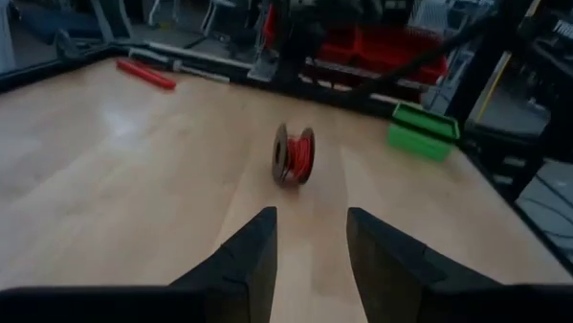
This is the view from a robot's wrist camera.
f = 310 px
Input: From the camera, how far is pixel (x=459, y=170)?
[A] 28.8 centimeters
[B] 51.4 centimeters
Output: [B]
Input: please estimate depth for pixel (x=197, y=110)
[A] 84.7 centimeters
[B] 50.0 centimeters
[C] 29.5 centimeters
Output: [B]
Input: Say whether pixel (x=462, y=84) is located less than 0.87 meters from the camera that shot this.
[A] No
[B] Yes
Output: [B]
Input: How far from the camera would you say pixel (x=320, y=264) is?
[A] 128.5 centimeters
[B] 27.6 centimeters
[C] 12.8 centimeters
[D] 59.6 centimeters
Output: [B]
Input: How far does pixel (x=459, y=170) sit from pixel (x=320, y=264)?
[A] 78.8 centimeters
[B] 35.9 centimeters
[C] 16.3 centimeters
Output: [B]
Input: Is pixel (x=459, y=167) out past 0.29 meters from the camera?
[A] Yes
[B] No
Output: [A]
